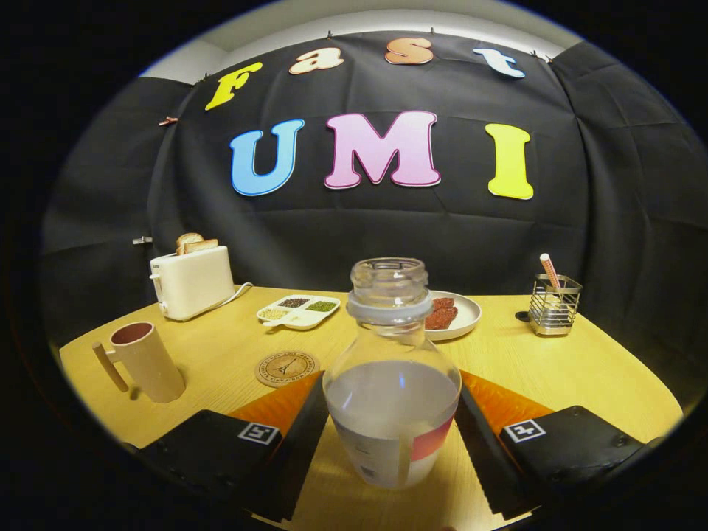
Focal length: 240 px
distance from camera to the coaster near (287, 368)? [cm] Relative to the camera, the coaster near (287, 368) sits at a depth of 26.7 cm.
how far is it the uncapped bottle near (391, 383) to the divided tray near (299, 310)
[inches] Between the uncapped bottle near (391, 383) and the divided tray near (299, 310), the distance is 15.8 in.
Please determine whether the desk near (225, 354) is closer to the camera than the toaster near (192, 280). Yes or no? yes
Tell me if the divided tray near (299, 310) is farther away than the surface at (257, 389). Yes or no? yes
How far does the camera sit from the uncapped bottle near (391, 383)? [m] The uncapped bottle near (391, 383) sits 0.089 m from the camera.
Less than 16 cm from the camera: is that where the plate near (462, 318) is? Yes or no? no
